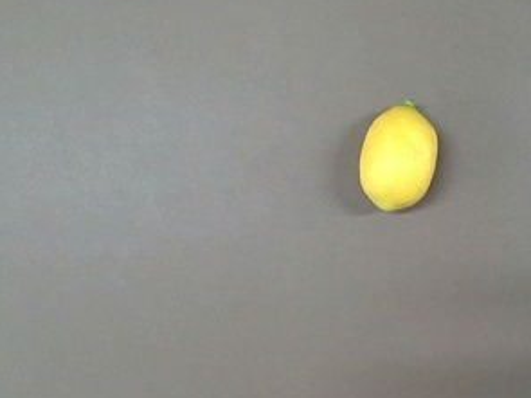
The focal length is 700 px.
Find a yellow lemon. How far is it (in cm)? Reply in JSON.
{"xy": [400, 146], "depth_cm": 56.2}
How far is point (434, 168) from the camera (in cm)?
58.4
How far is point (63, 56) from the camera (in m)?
0.615
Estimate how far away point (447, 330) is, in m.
0.627
